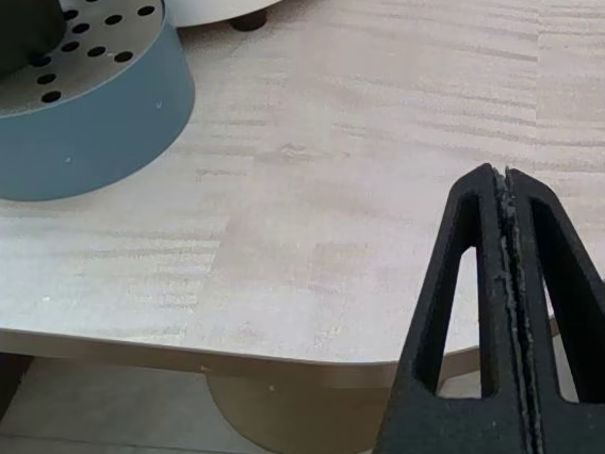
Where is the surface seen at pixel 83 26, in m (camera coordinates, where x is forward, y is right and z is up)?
(0.338, -0.098, 0.092)

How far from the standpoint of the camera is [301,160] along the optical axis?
1.074 ft

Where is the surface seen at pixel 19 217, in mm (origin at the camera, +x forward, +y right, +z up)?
(330, -121, 4)

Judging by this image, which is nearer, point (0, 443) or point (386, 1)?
point (386, 1)

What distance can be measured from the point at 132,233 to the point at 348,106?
119 mm

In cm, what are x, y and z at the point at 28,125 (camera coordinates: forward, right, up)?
(29.9, -10.7, 4.1)

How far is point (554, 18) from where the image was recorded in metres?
0.372

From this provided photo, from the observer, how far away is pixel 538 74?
13.56 inches

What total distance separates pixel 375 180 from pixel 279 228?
49mm

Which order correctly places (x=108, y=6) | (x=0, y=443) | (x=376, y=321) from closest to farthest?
(x=376, y=321), (x=108, y=6), (x=0, y=443)

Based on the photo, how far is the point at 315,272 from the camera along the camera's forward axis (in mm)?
286

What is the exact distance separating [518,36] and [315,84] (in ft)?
0.379

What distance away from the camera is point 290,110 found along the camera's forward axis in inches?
13.81

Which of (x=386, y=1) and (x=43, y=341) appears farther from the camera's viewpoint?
(x=386, y=1)

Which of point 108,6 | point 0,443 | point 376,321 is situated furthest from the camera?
point 0,443

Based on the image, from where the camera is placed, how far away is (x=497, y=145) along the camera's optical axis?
316mm

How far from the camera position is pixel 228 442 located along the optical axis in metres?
1.057

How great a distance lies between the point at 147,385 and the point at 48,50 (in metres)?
0.892

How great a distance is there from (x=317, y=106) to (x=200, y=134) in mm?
58

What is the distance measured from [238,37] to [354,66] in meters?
0.071

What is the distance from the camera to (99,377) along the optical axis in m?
1.174

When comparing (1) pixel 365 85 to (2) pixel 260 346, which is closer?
(2) pixel 260 346

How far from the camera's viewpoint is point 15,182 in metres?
0.320
